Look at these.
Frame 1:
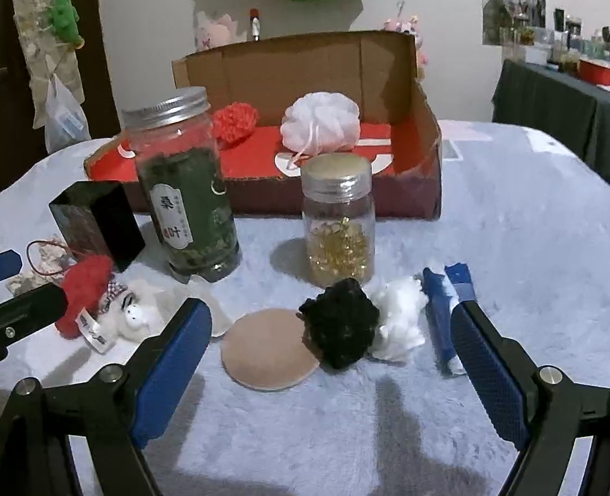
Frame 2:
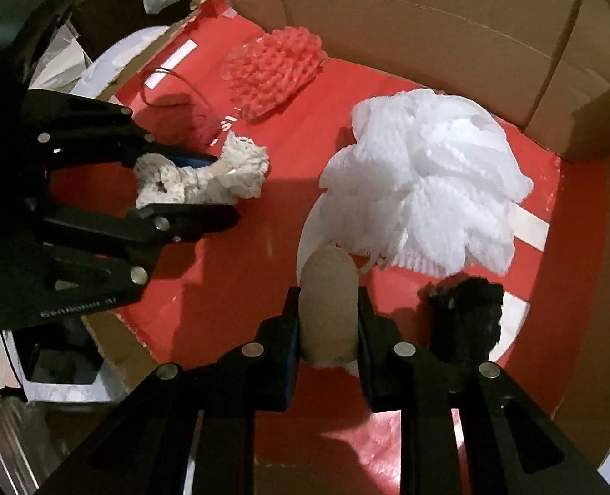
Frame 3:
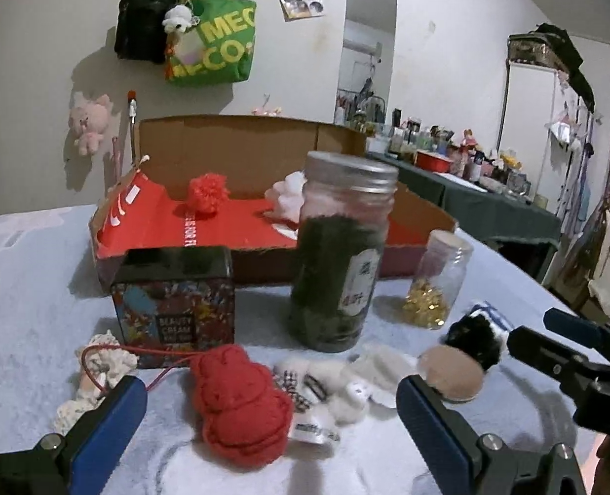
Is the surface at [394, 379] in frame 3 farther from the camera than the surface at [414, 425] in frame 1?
yes
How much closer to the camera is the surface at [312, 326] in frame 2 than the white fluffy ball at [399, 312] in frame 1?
76 millimetres
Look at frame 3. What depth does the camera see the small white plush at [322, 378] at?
165 millimetres
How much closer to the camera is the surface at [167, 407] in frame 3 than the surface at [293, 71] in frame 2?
22 millimetres
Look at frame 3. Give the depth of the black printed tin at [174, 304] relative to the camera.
148 millimetres
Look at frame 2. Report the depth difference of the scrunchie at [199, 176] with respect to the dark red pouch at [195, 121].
-57 millimetres
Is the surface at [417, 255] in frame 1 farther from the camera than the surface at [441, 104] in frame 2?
yes
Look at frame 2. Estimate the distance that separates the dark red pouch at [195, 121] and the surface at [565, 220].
277 millimetres
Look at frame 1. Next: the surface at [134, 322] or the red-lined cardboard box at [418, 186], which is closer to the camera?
the surface at [134, 322]
